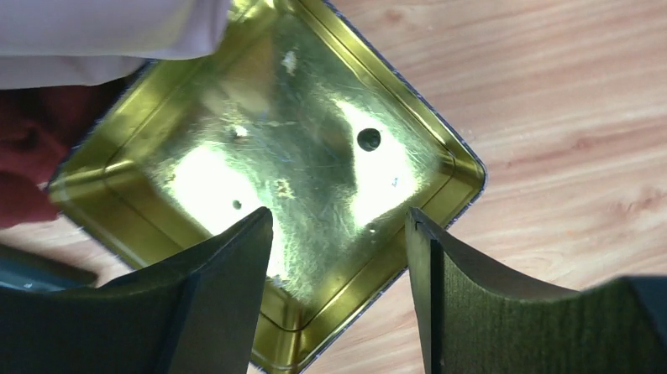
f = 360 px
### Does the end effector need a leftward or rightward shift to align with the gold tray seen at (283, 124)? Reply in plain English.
In this image, the gold tray seen at (283, 124) sits on the gripper's left.

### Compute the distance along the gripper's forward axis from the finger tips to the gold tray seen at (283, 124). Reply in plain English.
To be level with the gold tray seen at (283, 124), the gripper must still advance 9.3 centimeters.

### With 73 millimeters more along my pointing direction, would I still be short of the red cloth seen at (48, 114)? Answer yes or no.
No

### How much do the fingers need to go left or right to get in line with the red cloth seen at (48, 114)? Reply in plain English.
In the left-right direction, the red cloth seen at (48, 114) is displaced from the claw by 14.7 centimeters left.

